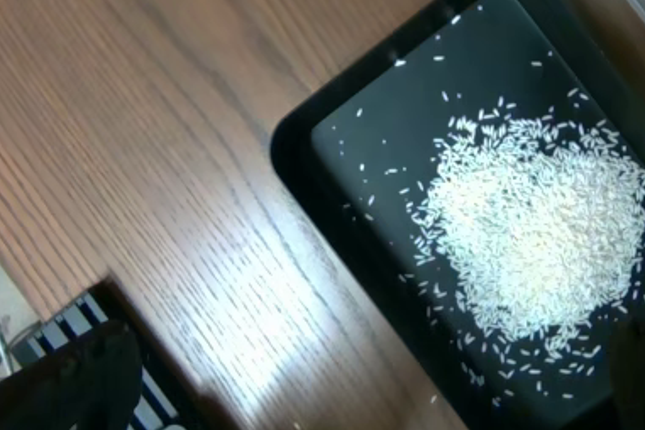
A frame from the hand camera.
the black tray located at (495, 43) lateral side vs the fingertips	Right.
the black tray forward separation from the fingertips along the tool axis	26.7 cm.
